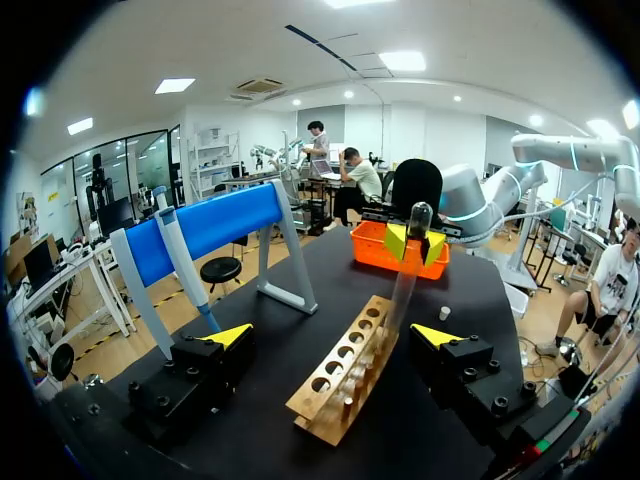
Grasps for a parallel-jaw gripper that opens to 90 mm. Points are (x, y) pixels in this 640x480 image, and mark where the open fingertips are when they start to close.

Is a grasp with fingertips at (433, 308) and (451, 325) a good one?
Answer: Yes

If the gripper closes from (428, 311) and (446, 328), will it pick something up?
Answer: No

